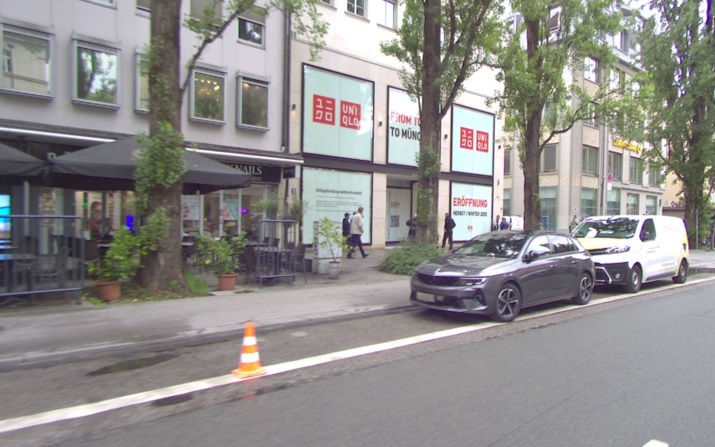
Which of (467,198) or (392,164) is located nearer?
(392,164)

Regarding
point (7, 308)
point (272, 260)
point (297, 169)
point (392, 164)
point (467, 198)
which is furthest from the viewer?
point (467, 198)

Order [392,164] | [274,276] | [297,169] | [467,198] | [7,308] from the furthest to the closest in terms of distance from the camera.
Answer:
[467,198]
[392,164]
[297,169]
[274,276]
[7,308]

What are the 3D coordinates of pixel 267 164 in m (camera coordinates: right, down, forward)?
(-3.41, -2.17, 17.85)

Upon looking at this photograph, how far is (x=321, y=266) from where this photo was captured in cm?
1241

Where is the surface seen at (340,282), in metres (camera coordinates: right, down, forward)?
(-0.39, 1.33, 10.73)

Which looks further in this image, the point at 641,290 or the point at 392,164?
the point at 392,164

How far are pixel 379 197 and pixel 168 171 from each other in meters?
13.4

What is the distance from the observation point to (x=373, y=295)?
9184 millimetres

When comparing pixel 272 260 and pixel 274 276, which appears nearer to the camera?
pixel 274 276

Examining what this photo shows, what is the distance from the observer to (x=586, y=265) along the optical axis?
8.78 meters

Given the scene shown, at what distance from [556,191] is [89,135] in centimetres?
3045

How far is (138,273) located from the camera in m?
9.43

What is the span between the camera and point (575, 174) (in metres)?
32.7

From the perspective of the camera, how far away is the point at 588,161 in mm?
34270

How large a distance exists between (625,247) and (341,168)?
1244 centimetres

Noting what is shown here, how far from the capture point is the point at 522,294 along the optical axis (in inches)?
287

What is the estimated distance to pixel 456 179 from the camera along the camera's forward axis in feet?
81.9

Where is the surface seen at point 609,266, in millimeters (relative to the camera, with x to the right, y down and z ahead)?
(5818, 950, 10301)

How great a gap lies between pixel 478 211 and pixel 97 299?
2131 centimetres

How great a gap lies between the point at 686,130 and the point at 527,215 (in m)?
16.0

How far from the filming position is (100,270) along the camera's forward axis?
27.2 feet

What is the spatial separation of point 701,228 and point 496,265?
93.8 ft
